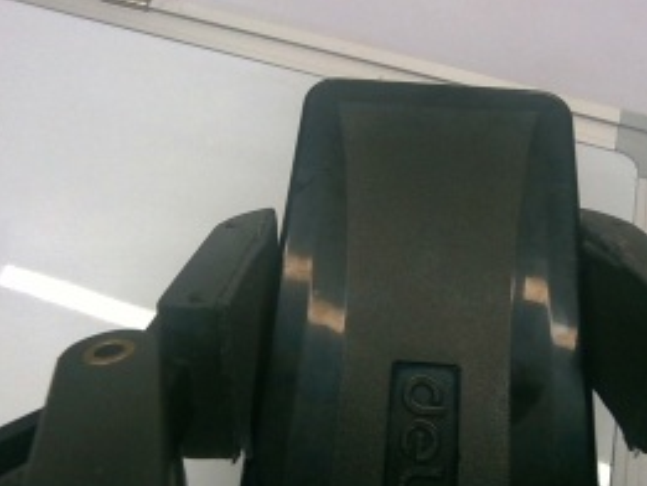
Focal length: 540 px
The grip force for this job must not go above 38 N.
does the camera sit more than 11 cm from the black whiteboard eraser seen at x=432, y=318 no
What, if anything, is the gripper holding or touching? It appears to be holding a black whiteboard eraser.
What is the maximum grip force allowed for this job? 38 N
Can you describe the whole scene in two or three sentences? A black, rounded rectangular object resembling a whiteboard eraser, with raised lettering in a recessed panel, is between two dark gripper fingers. Behind it is a pale whiteboard with a light-coloured frame and a bright streak of reflected light. A plain, pale surface is visible beyond the frame at the top.
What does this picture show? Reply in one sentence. A black object that looks like a whiteboard eraser sits between dark gripper fingers in front of a whiteboard.
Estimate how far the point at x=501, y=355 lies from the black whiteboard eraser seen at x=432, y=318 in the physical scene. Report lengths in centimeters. 1.1
